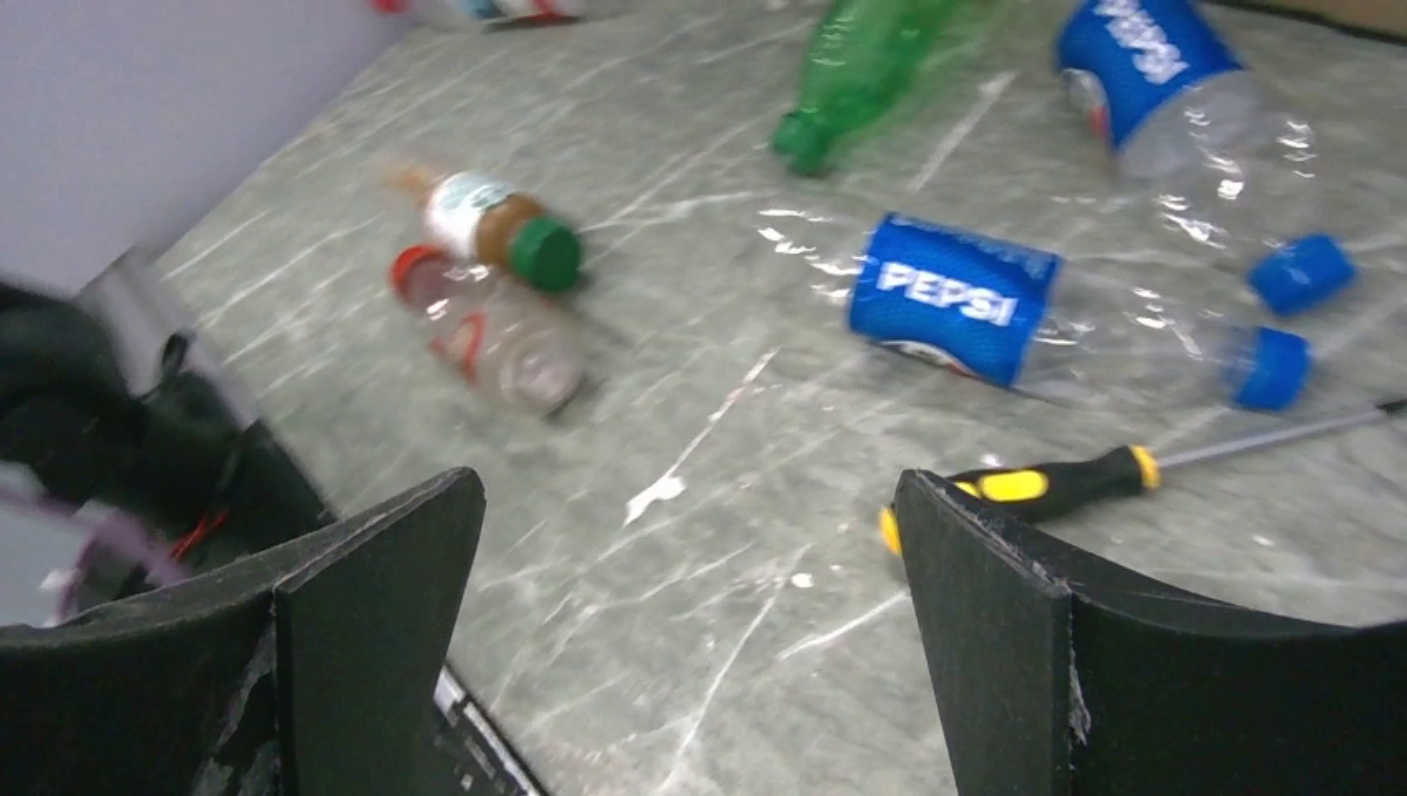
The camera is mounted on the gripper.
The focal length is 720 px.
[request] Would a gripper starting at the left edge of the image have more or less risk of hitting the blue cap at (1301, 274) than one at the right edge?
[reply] less
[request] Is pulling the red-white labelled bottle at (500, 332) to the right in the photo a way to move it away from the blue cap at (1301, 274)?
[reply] no
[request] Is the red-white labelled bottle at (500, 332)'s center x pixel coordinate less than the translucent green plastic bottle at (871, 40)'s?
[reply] yes
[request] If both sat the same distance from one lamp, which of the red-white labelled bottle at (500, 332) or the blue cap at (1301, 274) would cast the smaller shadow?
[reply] the blue cap
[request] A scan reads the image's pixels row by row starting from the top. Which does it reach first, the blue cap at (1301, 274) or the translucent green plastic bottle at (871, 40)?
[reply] the translucent green plastic bottle
